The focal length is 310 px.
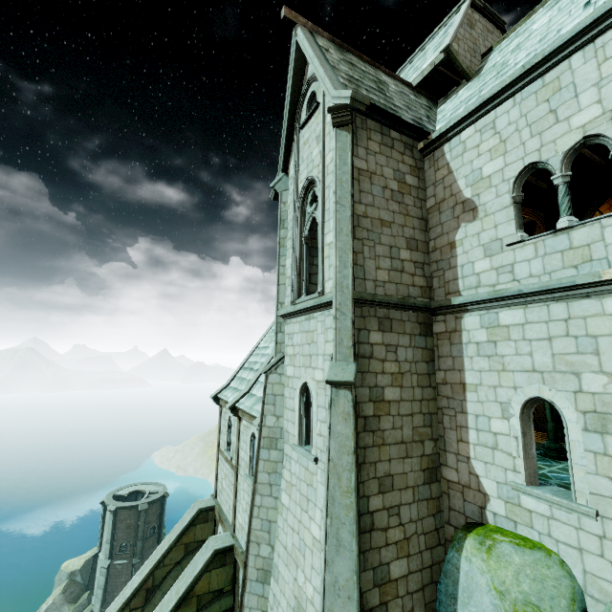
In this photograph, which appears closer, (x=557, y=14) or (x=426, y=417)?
(x=426, y=417)

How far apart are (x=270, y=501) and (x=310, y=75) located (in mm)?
14497

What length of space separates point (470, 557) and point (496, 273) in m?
6.39

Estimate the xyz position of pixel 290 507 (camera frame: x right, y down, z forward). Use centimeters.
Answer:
(-47, 604, 919)

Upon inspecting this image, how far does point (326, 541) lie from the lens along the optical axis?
21.0 ft

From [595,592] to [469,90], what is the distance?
576 inches

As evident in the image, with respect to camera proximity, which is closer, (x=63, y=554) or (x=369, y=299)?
(x=369, y=299)

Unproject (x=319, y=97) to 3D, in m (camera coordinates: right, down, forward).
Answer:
(0.46, -6.93, 10.16)

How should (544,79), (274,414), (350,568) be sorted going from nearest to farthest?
(350,568) → (544,79) → (274,414)

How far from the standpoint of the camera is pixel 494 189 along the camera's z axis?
25.5 feet

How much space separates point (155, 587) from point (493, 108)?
78.7ft

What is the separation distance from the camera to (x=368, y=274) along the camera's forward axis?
809 centimetres

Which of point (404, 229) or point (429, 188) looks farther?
point (429, 188)

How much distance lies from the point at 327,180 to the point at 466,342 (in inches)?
236

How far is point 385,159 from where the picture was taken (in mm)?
9133

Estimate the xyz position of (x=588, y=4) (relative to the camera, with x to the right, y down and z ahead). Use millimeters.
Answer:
(7532, -8042, 8156)

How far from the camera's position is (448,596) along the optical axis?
22.2 ft

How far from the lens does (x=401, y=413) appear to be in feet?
26.2

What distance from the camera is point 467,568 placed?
6562mm

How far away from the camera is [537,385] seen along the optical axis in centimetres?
652

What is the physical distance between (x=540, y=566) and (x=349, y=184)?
919 cm

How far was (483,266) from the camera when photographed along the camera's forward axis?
7.84 meters

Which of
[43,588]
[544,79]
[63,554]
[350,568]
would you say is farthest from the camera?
[63,554]
